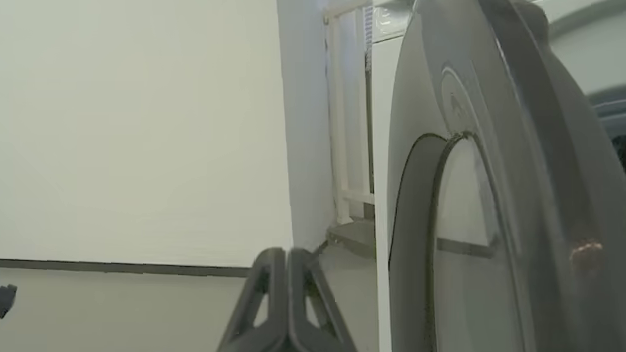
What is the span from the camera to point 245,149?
1520mm

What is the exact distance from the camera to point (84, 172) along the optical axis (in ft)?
5.321

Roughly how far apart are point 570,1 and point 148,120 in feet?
4.662

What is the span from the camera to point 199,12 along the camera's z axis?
4.790 ft

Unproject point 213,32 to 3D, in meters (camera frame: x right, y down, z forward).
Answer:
(-0.305, -0.440, 1.467)

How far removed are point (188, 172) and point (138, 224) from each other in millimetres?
266

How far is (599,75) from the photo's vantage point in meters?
0.329

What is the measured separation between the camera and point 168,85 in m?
1.529

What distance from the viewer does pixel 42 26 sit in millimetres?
1553

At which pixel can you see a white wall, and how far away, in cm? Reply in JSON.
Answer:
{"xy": [81, 42], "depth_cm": 153.7}

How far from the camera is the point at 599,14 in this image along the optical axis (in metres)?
0.321

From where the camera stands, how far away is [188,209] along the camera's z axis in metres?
1.577

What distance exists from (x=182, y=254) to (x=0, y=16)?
1.037 meters

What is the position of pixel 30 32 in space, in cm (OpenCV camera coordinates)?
(-96.2, -49.1, 156.8)

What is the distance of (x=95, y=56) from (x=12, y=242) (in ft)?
2.588
